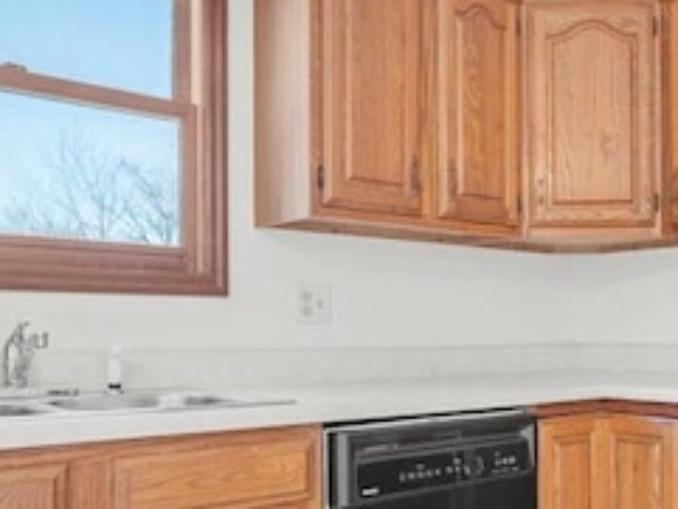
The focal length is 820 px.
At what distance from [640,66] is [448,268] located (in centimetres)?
94

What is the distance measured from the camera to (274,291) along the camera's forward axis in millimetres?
2517

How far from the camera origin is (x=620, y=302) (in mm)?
3032

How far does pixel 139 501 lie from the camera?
5.26 ft

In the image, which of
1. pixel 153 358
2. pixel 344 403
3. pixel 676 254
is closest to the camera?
pixel 344 403

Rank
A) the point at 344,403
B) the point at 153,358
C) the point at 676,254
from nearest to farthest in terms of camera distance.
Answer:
the point at 344,403 < the point at 153,358 < the point at 676,254

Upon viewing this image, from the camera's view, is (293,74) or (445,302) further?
(445,302)

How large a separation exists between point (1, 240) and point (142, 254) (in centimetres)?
33

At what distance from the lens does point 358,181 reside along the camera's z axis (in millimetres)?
2398

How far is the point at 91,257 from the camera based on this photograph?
7.40 ft

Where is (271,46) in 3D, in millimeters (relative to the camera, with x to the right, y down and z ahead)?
(-168, -580, 2493)

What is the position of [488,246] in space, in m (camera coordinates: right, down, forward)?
(0.55, -0.03, 2.95)

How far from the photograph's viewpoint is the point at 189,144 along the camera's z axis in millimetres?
2463

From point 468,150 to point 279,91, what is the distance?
61 centimetres

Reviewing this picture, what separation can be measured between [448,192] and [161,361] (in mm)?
989

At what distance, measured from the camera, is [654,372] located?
284 centimetres

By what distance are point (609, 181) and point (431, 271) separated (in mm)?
678

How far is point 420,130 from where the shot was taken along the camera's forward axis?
2.55 meters

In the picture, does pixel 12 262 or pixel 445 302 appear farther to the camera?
pixel 445 302

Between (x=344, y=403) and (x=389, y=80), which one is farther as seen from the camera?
(x=389, y=80)

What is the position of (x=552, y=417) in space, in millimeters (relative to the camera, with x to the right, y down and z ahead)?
(606, 460, 2212)

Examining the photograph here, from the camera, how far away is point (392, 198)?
246 cm

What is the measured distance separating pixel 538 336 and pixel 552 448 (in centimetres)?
95
